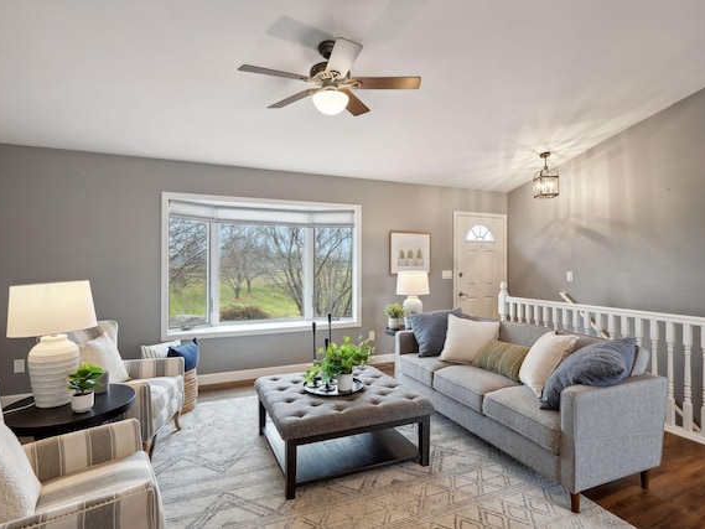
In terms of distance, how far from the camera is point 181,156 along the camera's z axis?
4.10 m

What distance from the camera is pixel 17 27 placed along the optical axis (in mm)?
2361

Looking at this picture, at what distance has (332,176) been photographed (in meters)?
4.89

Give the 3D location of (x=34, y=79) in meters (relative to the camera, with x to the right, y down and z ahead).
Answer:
(-2.27, -1.32, 2.81)

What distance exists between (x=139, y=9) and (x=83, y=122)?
154cm

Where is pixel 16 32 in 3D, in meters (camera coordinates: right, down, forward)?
(-2.03, -1.41, 2.39)

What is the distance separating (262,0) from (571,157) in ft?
14.0

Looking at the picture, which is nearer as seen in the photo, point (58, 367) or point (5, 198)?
point (58, 367)

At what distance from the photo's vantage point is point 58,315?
7.05ft

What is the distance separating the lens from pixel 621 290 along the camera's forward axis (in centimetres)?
439

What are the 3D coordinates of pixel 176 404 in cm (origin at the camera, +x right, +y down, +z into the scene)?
(-137, 109, 304)

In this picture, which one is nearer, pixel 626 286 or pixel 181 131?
pixel 181 131

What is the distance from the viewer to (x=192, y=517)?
210 cm

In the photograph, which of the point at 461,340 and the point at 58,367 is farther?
the point at 461,340

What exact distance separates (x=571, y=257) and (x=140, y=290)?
5146 millimetres

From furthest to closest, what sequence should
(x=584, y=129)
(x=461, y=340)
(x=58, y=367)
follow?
(x=584, y=129) → (x=461, y=340) → (x=58, y=367)

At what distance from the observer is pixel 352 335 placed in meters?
5.01

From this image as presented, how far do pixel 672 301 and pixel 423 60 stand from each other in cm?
354

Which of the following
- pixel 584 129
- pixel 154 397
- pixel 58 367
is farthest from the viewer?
pixel 584 129

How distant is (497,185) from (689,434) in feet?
12.1

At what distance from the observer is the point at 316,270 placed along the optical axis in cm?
514

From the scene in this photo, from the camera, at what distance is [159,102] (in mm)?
3145

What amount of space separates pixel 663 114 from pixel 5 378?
22.9 ft
